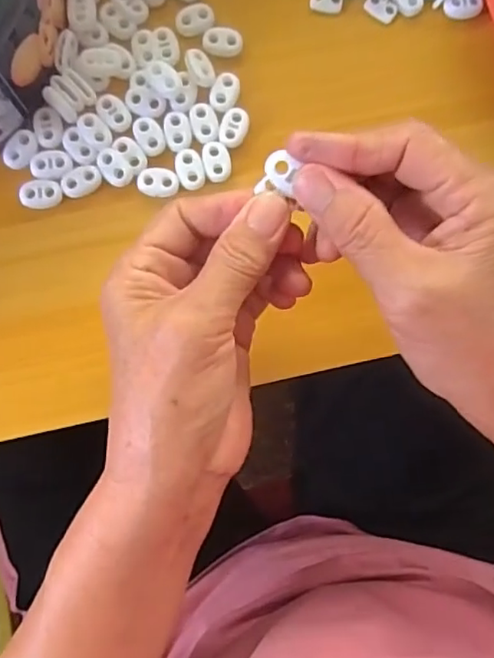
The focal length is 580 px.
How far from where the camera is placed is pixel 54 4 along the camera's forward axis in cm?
29.8

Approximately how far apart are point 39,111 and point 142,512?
223mm

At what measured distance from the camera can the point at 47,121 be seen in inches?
12.47

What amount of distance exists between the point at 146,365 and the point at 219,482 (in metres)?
0.061

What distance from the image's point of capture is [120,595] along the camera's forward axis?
0.236 meters

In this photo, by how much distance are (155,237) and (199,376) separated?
6.5 cm

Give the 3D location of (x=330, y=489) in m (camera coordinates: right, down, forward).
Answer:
(0.063, 0.120, 0.441)

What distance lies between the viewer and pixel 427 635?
11.35 inches

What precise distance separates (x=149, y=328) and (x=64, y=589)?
0.110m

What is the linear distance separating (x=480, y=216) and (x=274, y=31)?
0.630 feet

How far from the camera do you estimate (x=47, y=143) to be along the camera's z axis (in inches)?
12.49

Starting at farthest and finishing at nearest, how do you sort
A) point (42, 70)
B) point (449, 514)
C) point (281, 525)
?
point (281, 525) → point (449, 514) → point (42, 70)

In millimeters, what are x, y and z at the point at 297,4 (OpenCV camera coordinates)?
(29, -188, 334)

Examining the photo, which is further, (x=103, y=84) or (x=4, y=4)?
(x=103, y=84)

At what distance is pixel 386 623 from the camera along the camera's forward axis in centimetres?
29.1

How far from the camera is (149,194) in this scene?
320 mm

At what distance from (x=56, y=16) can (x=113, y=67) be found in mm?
37

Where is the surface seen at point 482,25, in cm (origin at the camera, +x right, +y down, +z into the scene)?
(13.6, -17.5, 33.4)

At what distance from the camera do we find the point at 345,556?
361mm

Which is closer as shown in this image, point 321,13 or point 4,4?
point 4,4

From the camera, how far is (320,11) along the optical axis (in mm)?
335

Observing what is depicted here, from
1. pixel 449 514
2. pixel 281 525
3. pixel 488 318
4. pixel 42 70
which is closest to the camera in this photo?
pixel 488 318

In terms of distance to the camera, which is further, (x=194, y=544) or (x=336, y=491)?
(x=336, y=491)
